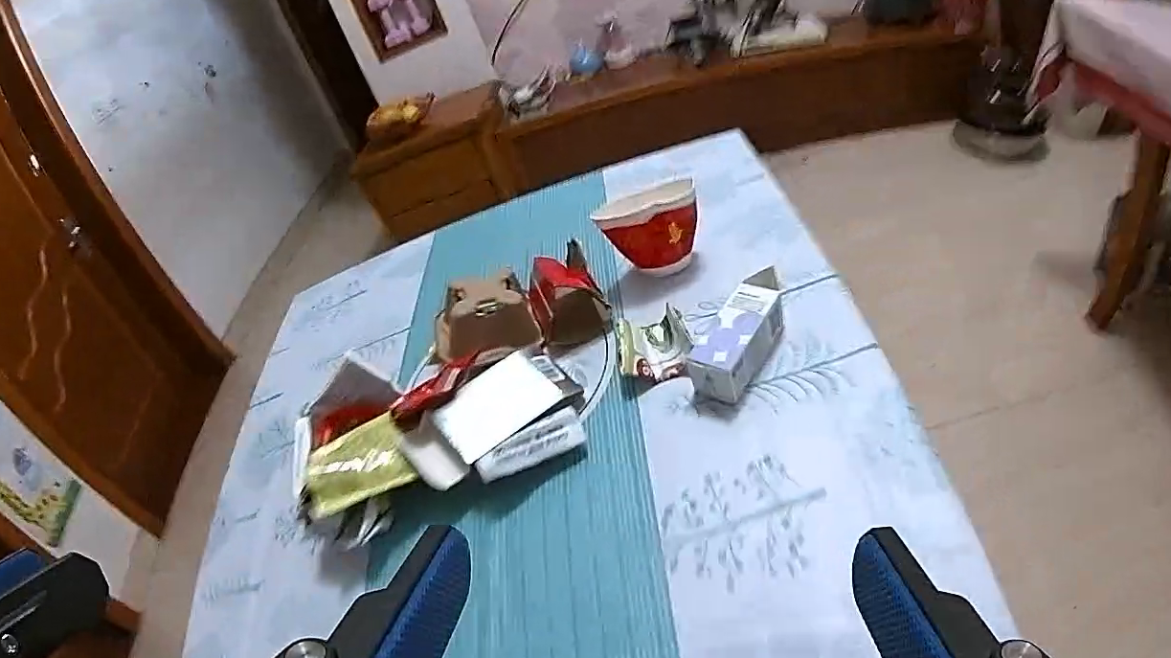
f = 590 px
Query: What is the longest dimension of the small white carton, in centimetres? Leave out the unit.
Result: 10.9
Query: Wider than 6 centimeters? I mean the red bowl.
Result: Yes
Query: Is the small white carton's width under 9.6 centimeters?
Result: Yes
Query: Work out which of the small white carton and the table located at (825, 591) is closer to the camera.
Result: table
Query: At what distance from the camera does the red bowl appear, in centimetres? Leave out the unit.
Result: 50.6
